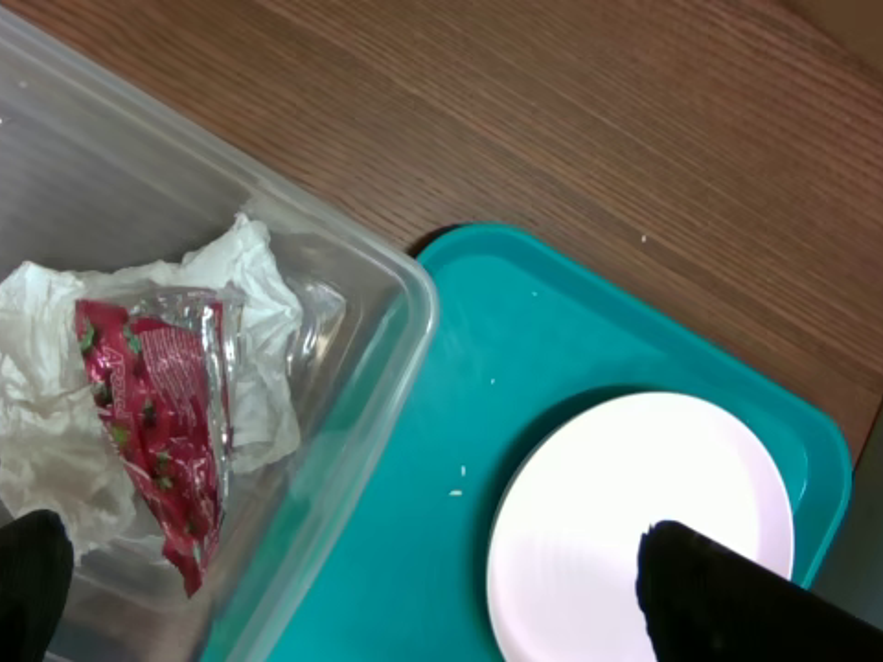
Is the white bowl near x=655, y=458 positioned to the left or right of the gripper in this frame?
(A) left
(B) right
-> (B)
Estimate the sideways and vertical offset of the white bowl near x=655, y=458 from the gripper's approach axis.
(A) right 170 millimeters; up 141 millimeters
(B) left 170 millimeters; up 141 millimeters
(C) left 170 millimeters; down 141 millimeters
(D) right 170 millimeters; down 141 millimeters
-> (D)
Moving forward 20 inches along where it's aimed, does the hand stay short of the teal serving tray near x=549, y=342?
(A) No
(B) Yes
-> (A)
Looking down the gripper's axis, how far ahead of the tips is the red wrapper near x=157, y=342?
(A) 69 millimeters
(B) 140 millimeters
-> (B)
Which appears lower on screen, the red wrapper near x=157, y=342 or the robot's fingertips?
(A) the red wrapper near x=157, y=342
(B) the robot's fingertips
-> (B)
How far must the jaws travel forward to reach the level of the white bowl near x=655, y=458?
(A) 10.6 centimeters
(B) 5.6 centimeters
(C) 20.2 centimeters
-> (C)
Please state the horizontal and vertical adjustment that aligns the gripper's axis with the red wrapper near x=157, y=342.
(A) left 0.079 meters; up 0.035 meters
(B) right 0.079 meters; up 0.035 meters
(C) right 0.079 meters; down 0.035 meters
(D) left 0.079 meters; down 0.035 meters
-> (D)
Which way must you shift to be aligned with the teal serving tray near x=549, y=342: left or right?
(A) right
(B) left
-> (A)
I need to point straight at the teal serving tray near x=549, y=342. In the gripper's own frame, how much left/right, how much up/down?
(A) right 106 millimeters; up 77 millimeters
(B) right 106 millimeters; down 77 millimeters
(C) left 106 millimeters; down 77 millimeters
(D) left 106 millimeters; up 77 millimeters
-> (B)
